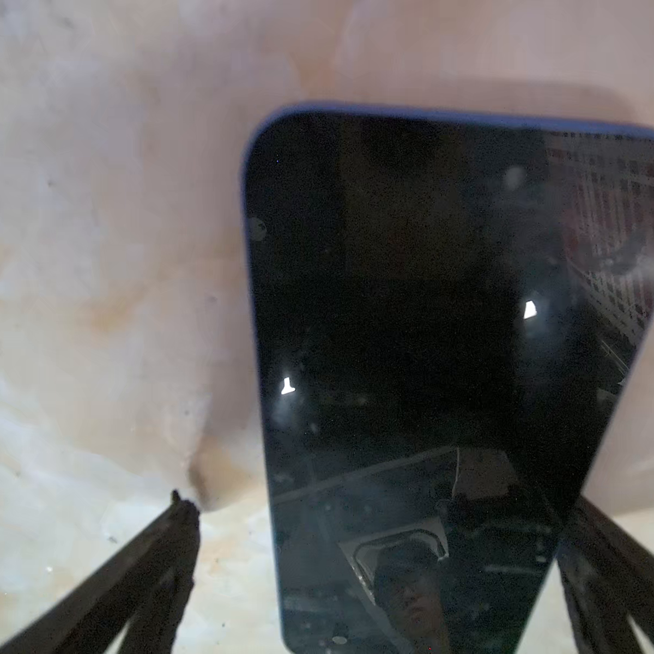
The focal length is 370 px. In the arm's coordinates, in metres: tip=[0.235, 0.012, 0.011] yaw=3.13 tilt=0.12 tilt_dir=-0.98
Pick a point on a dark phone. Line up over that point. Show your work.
Dark phone: at (441, 311)
Spot straight below the gripper: (373, 528)
Error right in the image ≈ 0.013 m
Error up in the image ≈ 0.059 m
Image right, in the arm's axes = (cos(yaw), sin(yaw)) = (cos(3.13), sin(3.13)) = (-1.000, 0.012)
Image up, in the arm's axes = (-sin(yaw), cos(yaw)) = (-0.012, -1.000)
Move = error right × image right + error up × image up = 0.013 × (-1.000, 0.012) + 0.059 × (-0.012, -1.000) = (-0.014, -0.059) m
Goal = tip + move = (0.235, 0.012) + (-0.014, -0.059) = (0.221, -0.047) m
Distance to move = √((-0.014)² + (-0.059)²) = 0.061 m
Already lined up (within 0.02 m)? 0.061 ≥ 0.02, so no
